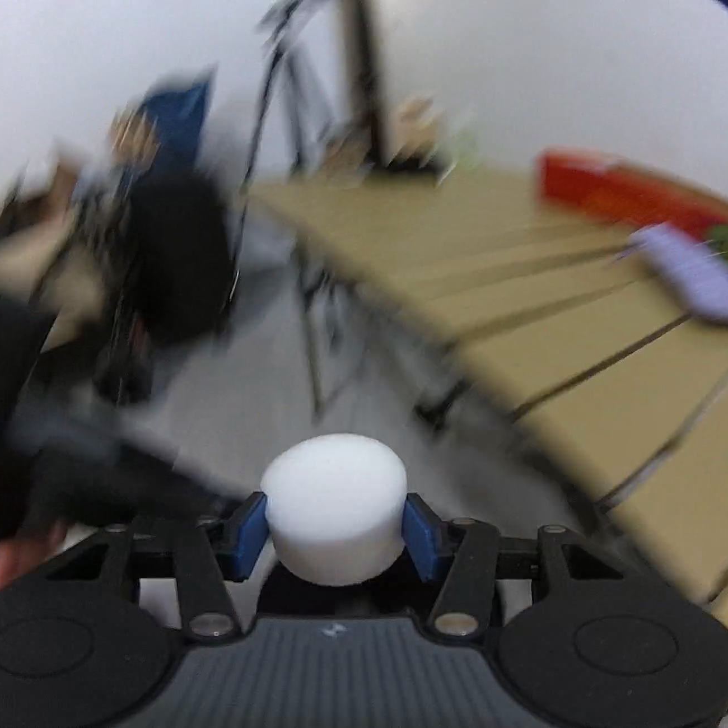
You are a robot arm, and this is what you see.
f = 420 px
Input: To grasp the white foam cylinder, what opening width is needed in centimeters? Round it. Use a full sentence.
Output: Side to side, the width of the white foam cylinder is about 4 cm.
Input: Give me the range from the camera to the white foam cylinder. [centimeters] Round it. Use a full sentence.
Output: Relative to the camera, the white foam cylinder sits at a depth of 13 cm.
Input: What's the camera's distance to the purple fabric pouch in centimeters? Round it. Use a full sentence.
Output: The purple fabric pouch has a depth from the camera of 26 cm.
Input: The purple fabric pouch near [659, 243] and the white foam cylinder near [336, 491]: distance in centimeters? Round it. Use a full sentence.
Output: The distance of the purple fabric pouch near [659, 243] from the white foam cylinder near [336, 491] is about 36 cm.
